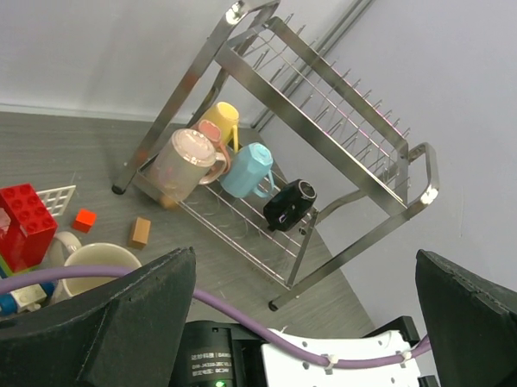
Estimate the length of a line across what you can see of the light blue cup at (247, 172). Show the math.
Real span ≈ 11.0 cm
Edge pixels: (247, 146), (247, 195)
Span in the image = 195 - 146 = 49 px
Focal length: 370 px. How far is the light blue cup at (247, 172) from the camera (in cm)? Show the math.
Distance = focal length × real span / span in the image = 370 × 11.0 / 49 = 83.1 cm
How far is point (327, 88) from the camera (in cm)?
101.8
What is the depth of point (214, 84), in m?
0.786
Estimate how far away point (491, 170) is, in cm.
78.9
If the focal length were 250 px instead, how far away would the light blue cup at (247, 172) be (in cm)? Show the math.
Distance = focal length × real span / span in the image = 250 × 11.0 / 49 = 56.1 cm
